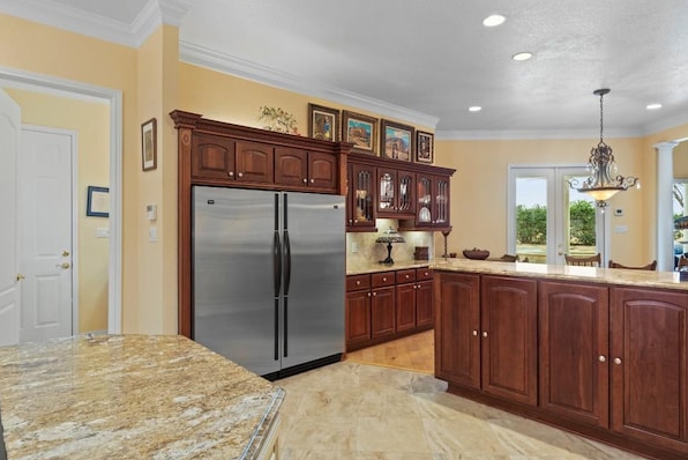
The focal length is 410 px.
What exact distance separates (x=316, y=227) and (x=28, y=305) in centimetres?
320

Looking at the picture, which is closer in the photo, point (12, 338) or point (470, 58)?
point (12, 338)

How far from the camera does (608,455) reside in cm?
237

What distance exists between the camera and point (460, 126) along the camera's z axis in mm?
6220

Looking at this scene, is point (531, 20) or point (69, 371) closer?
point (69, 371)

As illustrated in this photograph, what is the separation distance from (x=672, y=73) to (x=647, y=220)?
2924 mm

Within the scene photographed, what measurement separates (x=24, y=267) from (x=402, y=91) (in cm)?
446

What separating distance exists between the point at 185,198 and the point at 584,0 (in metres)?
3.05

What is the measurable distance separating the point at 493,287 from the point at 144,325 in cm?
261

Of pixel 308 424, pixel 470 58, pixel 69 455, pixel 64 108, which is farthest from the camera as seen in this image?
pixel 64 108

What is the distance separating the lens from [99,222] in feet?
15.5

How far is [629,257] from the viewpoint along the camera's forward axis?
20.7 ft

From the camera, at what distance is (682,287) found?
7.08 ft

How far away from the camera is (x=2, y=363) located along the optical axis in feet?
4.33

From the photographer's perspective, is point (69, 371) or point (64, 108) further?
point (64, 108)

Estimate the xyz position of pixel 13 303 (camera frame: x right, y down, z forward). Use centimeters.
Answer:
(-247, 55, 304)

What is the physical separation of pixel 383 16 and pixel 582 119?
13.8 feet

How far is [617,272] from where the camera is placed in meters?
2.79

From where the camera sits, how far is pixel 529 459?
7.68 feet

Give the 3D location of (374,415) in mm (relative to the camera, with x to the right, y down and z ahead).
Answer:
(215, 1302, 2879)

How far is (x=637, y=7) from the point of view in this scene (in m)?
2.78

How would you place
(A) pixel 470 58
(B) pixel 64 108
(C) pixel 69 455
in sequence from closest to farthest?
(C) pixel 69 455 < (A) pixel 470 58 < (B) pixel 64 108

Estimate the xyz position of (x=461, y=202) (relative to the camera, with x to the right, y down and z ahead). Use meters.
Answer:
(1.89, -0.44, 6.56)
